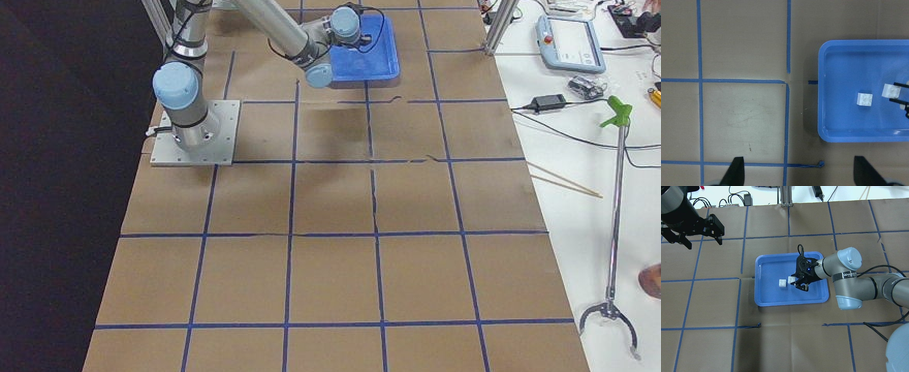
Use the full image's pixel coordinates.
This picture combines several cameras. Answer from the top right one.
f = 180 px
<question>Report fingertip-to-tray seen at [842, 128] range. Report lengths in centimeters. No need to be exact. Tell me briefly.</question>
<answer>Looks like 38 centimetres.</answer>
